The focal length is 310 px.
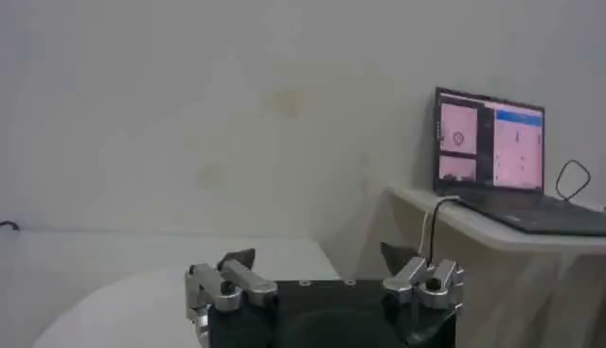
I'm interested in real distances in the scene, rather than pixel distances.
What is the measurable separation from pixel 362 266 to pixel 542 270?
57.6cm

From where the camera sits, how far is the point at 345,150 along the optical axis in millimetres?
753

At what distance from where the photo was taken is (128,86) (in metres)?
0.614

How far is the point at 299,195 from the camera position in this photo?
2.446ft

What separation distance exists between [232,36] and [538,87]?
839 millimetres

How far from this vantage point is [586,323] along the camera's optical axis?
1.020 m

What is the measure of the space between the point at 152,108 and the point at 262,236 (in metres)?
0.371

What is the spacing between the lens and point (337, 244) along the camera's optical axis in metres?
0.794

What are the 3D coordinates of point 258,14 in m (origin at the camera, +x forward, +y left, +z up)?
(0.647, 0.100, 0.345)

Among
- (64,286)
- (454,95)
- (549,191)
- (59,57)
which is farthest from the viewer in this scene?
(549,191)

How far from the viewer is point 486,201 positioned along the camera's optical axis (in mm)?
660

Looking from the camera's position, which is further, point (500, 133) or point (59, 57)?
point (500, 133)

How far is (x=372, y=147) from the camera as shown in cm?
77.0

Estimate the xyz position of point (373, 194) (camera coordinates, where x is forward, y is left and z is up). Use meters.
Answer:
(0.793, -0.175, -0.041)

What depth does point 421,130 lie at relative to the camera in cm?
79.5

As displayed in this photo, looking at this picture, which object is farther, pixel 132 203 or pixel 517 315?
pixel 517 315

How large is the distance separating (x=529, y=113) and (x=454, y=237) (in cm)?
40.7

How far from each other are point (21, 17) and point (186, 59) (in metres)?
0.282

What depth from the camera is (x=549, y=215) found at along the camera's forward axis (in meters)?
0.617

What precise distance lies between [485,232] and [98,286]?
0.614m

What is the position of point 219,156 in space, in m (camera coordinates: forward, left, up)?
(0.683, 0.190, 0.049)

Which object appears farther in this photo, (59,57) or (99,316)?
(59,57)

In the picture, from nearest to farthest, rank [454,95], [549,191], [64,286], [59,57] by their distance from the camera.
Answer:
1. [64,286]
2. [59,57]
3. [454,95]
4. [549,191]
